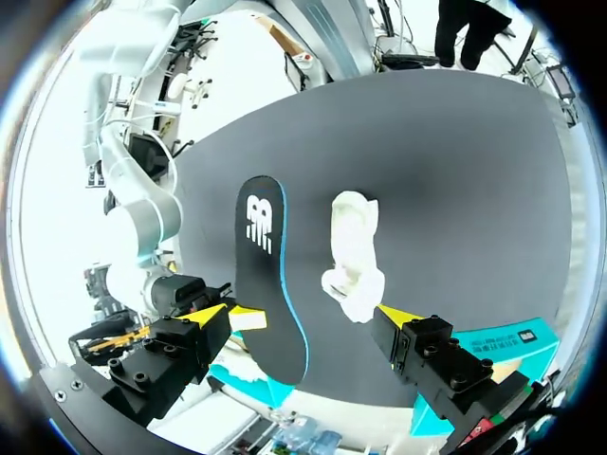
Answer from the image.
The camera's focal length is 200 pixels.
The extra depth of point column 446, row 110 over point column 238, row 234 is 99 mm.
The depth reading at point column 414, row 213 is 380 mm.
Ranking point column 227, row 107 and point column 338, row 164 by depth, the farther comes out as point column 227, row 107.
